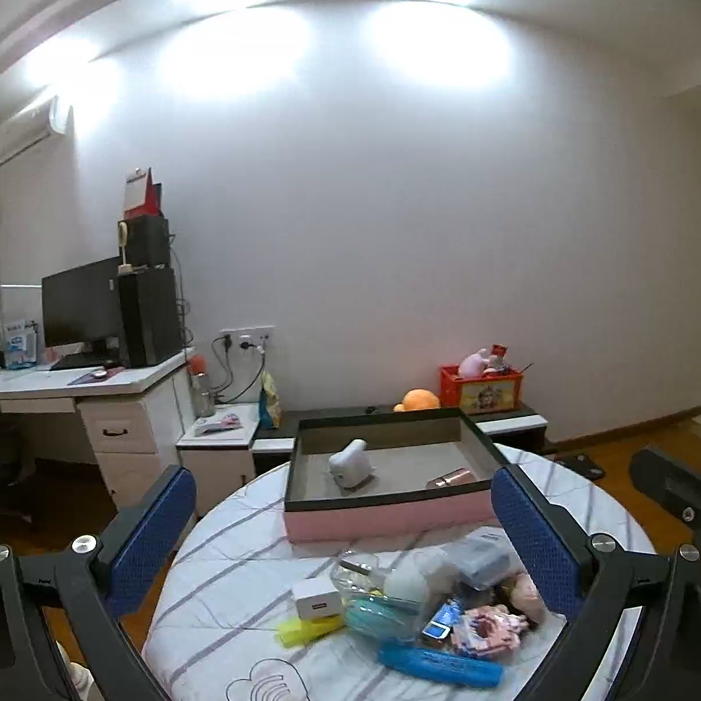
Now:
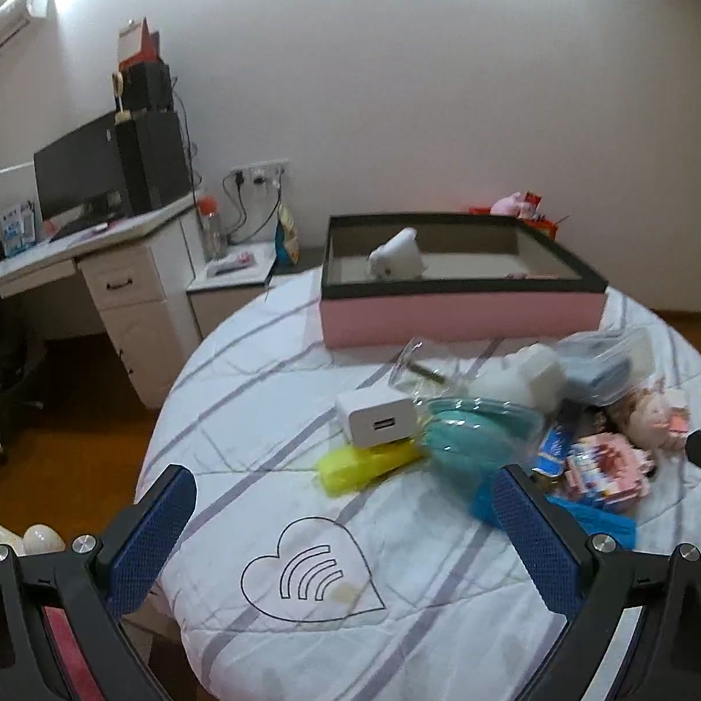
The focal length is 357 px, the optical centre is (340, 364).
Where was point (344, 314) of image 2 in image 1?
[302, 521]
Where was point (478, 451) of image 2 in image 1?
[376, 626]
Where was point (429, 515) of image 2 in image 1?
[348, 661]
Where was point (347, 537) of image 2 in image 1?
[294, 671]
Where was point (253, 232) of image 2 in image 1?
[239, 393]
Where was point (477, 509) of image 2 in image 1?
[381, 658]
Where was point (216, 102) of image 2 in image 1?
[209, 263]
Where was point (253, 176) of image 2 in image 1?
[240, 340]
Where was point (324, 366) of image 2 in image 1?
[286, 557]
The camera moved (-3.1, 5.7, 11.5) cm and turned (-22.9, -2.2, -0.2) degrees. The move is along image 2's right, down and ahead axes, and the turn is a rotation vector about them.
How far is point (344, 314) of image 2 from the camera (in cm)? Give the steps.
Same point in image 1: (302, 521)
Lens distortion: too large to triangulate
Estimated depth: about 28.6 cm
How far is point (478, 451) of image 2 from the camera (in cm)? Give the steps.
Same point in image 1: (376, 626)
Lens distortion: too large to triangulate
Estimated depth: about 16.2 cm
